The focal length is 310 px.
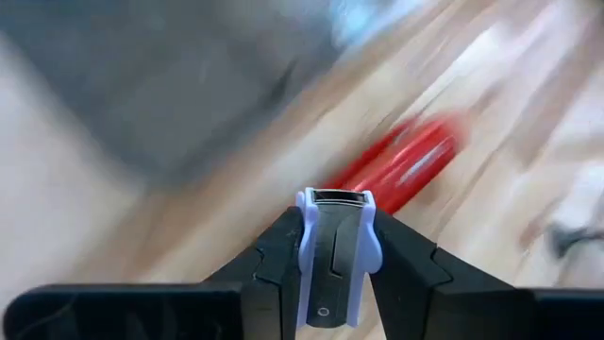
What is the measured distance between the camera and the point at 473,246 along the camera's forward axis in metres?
0.269

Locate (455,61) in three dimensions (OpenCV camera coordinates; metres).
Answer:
(0.150, -0.110, 0.300)

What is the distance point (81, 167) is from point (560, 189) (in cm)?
42.6

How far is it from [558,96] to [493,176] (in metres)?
0.144

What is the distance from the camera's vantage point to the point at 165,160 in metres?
0.205

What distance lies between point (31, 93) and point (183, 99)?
8.9cm

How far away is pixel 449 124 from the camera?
0.694 ft

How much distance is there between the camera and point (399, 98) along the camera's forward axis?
272 mm

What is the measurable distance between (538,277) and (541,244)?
3.2 cm

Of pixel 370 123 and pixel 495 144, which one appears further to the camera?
pixel 495 144

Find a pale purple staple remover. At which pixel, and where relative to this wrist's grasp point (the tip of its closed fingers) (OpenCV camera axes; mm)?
(335, 247), offset (-1, 4, -17)

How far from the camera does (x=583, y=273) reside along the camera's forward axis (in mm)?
305

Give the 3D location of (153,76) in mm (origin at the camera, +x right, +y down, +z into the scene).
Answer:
(-105, -67, 211)

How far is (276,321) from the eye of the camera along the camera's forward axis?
59 millimetres

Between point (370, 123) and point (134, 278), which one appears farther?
point (370, 123)

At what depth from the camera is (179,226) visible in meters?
0.201

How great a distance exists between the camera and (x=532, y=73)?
0.332m

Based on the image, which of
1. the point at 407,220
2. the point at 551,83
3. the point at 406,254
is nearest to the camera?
the point at 406,254
